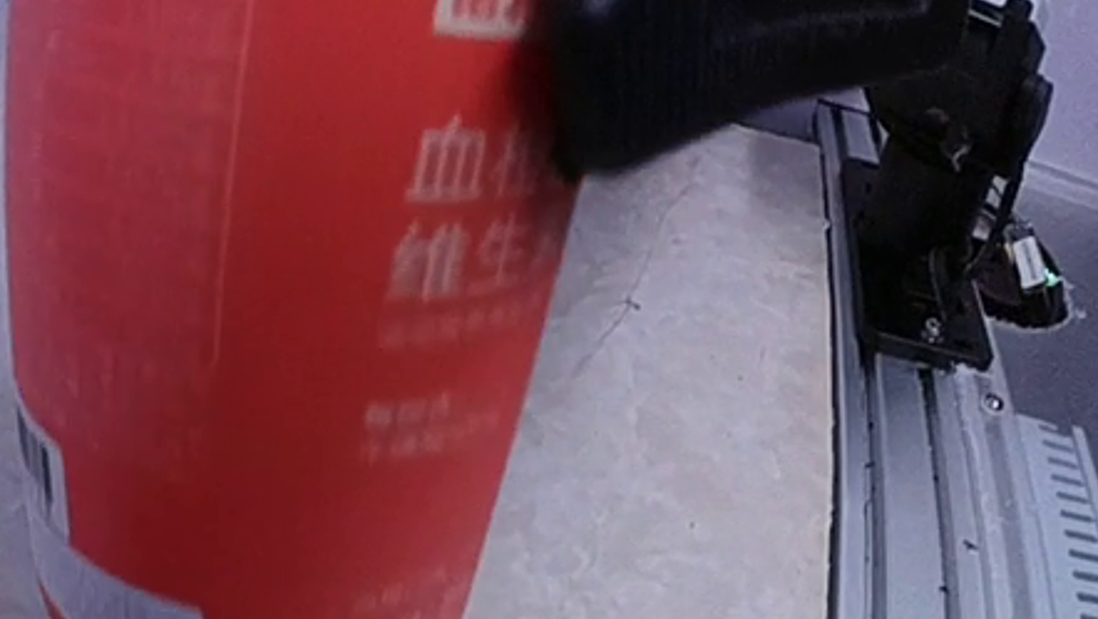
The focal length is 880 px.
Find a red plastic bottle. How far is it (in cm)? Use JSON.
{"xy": [286, 210], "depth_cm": 5.5}
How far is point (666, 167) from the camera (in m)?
0.50
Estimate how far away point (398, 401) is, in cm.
6.4
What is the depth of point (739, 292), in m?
0.40
